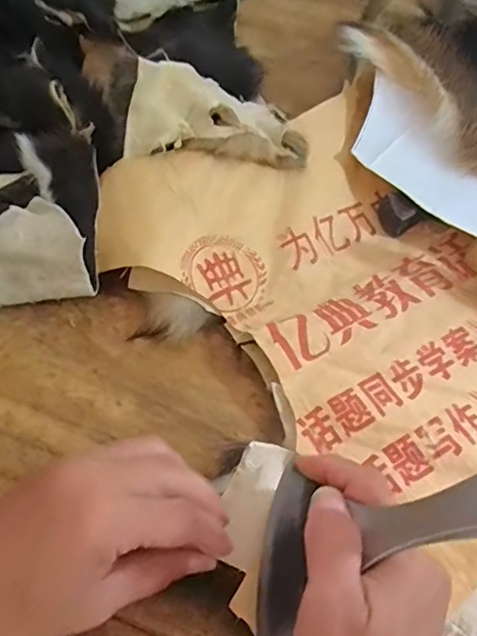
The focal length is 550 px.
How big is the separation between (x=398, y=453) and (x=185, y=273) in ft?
0.52

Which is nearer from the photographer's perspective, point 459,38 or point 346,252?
point 346,252

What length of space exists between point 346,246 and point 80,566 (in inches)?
10.01

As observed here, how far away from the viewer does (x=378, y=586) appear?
0.21 meters

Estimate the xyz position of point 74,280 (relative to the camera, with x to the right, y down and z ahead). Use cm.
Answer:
(-9.8, -2.2, 32.4)

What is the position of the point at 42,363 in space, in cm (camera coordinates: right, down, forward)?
(-11.8, 2.8, 32.8)

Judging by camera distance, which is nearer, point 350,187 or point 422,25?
point 350,187

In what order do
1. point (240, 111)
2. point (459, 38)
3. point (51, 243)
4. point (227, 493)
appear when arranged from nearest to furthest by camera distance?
point (227, 493) → point (51, 243) → point (240, 111) → point (459, 38)

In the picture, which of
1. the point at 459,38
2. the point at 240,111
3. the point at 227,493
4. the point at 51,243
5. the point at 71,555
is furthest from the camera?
the point at 459,38

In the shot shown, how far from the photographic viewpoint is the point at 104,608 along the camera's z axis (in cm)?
21.9

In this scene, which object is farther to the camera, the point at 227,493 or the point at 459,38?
the point at 459,38

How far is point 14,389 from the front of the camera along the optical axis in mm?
319

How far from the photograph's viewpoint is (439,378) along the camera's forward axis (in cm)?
31.7

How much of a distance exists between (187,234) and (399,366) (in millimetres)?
151

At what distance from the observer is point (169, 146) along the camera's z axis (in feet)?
1.15

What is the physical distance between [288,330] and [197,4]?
12.94 inches

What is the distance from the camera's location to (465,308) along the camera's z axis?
1.121 feet

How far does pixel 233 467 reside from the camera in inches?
11.72

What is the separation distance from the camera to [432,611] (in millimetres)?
216

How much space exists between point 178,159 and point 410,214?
0.16 meters

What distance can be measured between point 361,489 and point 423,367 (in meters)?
0.11

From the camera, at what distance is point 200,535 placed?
0.769 feet

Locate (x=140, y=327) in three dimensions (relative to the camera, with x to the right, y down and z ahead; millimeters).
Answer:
(-61, 6, 340)
